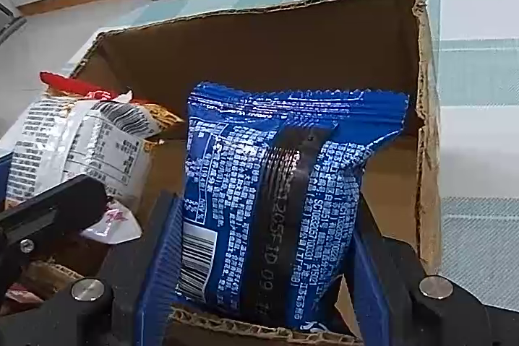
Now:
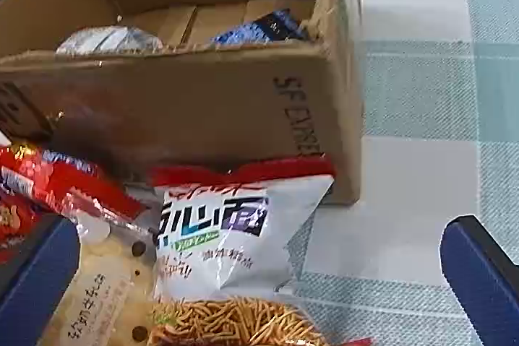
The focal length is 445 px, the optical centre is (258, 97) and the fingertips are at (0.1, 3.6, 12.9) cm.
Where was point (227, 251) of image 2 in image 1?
out of view
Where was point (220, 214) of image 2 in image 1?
out of view
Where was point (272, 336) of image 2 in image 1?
out of view
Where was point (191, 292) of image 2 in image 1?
out of view
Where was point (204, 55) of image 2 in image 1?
[276, 342]
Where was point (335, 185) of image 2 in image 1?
out of view
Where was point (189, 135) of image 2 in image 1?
out of view
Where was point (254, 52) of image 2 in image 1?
out of view
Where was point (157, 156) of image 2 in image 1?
out of view
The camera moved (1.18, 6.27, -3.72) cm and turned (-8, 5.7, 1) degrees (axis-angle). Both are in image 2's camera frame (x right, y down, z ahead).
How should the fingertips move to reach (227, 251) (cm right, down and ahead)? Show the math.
In image 1: out of view, so can't triangulate
Estimated depth: about 16.7 cm
Right of the camera: about -1.2 cm
Down from the camera: about 6.0 cm
Offset = (right, down, depth) - fingertips = (-1.2, 6.0, 16.7) - (0.1, 3.6, 12.9) = (-1.3, 2.4, 3.8) cm
Between the fingers? no
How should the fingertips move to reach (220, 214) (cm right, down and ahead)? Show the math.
In image 1: out of view, so can't triangulate
Estimated depth: about 17.8 cm
Right of the camera = (x - centre x) * depth / focal length = (220 - 258) * 17.8 / 445 = -1.5 cm
Down from the camera = (y - centre y) * depth / focal length = (214 - 97) * 17.8 / 445 = 4.7 cm
Offset = (right, down, depth) - fingertips = (-1.5, 4.7, 17.8) - (0.1, 3.6, 12.9) = (-1.6, 1.1, 4.9) cm
Between the fingers? no
